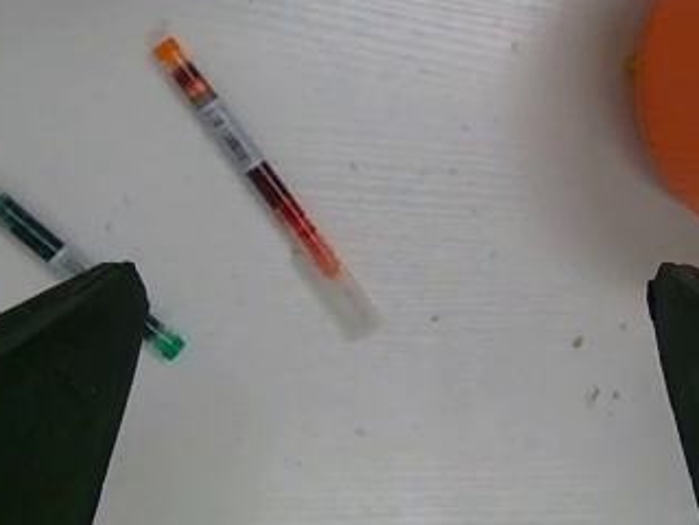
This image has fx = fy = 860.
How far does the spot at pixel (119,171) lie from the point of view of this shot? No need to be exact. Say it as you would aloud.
Thirty-three centimetres.
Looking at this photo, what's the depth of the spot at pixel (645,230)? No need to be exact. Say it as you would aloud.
Thirty-nine centimetres.
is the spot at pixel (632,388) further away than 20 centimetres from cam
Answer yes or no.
Yes.
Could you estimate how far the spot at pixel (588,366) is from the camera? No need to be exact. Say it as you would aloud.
Thirty-nine centimetres.
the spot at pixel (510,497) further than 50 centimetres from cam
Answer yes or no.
No.
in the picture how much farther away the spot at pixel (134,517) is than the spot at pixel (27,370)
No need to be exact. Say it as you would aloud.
Twenty-three centimetres.
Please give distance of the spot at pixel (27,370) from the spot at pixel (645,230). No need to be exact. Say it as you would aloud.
Thirty-three centimetres.
